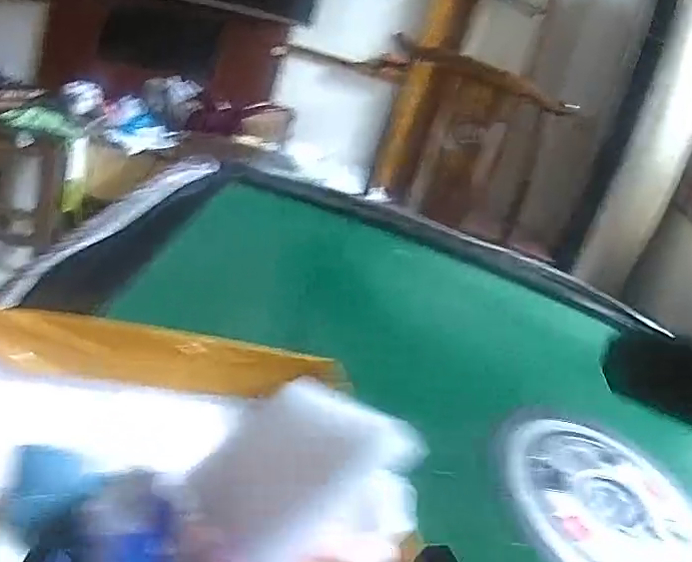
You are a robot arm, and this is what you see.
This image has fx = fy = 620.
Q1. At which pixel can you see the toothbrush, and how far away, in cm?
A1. Not in the image

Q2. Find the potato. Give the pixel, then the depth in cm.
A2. Not in view

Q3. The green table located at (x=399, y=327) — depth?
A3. 53.4cm

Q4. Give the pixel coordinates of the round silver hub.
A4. (x=608, y=536)

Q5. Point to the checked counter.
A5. Not in this picture

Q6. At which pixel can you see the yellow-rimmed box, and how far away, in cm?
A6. (x=98, y=341), 29.9cm

